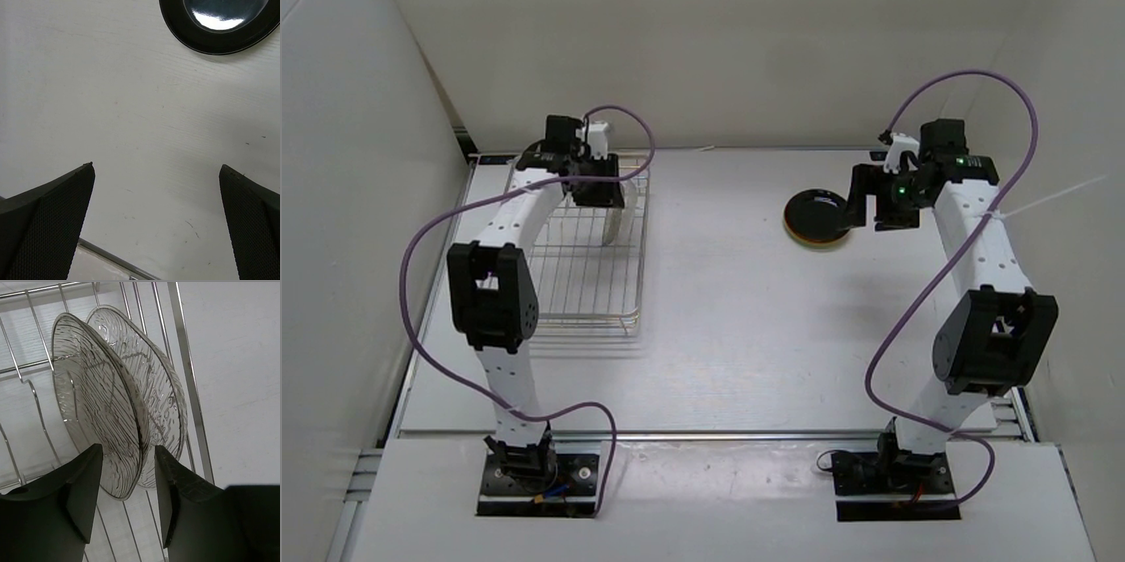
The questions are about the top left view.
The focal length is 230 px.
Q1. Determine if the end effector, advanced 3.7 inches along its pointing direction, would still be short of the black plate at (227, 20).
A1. Yes.

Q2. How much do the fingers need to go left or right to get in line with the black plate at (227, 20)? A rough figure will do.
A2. 3 inches right.

